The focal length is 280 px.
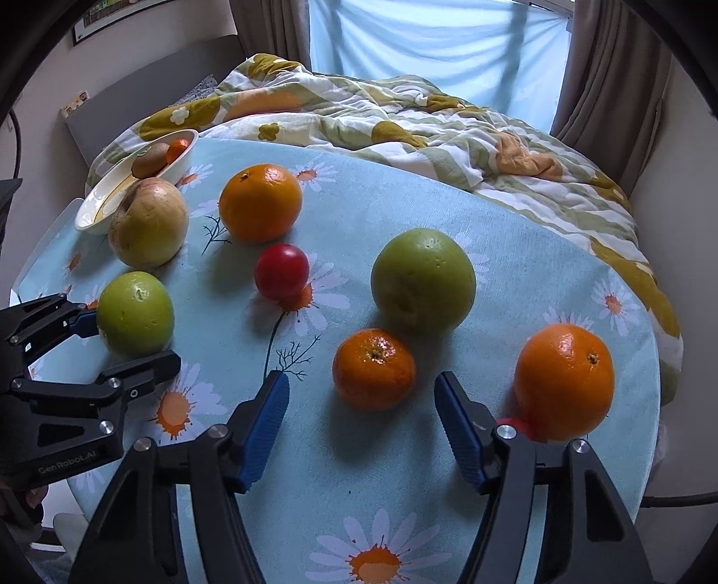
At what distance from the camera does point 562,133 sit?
75.2 centimetres

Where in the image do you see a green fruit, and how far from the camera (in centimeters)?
(422,279), 11.4 centimeters

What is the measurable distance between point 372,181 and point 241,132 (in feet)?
2.130

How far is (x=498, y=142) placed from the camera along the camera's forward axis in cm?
53.4

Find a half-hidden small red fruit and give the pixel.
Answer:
(516, 425)

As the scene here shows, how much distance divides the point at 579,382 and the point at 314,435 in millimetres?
122

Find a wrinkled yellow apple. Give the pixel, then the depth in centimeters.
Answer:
(148, 223), 13.8 centimeters

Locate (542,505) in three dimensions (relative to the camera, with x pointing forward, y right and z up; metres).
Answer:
(0.091, 0.095, -0.103)

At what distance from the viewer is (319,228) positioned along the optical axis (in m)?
0.189

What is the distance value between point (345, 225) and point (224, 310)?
101 millimetres

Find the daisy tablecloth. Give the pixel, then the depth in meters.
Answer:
(404, 494), 0.103 meters

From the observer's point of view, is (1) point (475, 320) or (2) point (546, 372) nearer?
(2) point (546, 372)

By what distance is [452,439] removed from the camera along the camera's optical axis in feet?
0.297

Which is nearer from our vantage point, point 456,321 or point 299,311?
point 456,321

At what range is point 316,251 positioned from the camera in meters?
0.178

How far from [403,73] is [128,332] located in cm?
151.4

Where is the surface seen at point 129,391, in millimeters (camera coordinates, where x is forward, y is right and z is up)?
(95, -112, -41)

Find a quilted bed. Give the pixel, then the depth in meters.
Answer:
(382, 112), 0.616 meters

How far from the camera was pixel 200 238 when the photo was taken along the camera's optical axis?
0.629 feet

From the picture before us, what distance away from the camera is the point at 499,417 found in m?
0.119

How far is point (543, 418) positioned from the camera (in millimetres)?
94

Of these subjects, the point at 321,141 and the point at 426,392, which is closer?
the point at 426,392

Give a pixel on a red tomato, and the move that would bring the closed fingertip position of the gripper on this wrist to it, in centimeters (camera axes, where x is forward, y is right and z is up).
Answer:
(282, 271), offset (1.3, -4.2, 5.6)
